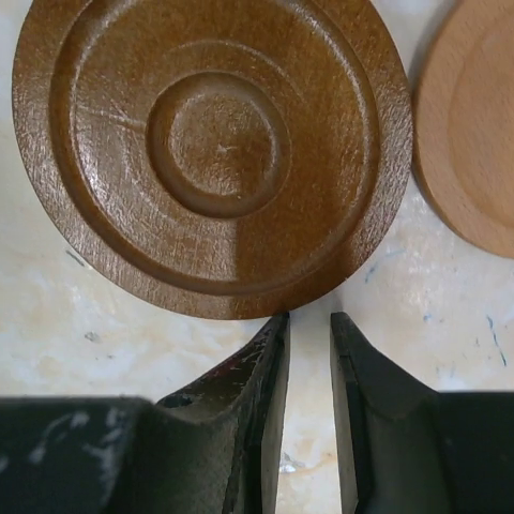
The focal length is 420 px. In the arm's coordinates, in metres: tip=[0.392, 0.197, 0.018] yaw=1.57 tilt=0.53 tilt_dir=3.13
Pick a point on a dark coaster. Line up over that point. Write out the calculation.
Dark coaster: at (213, 150)
Spot straight below the gripper: (309, 316)
Gap right in the image: about -0.029 m
Gap up in the image: about 0.058 m
Image right, in the arm's axes = (cos(yaw), sin(yaw)) = (cos(1.57), sin(1.57)) = (0.001, 1.000)
Image up, in the arm's axes = (-sin(yaw), cos(yaw)) = (-1.000, 0.001)
Move = gap right * image right + gap up * image up = -0.029 * (0.001, 1.000) + 0.058 * (-1.000, 0.001) = (-0.058, -0.029) m
Goal = tip + move = (0.392, 0.197) + (-0.058, -0.029) = (0.334, 0.168) m
Length of the move = sqrt((-0.058)^2 + (-0.029)^2) = 0.065 m
Lined up already (within 0.02 m)? 0.065 >= 0.02, so no
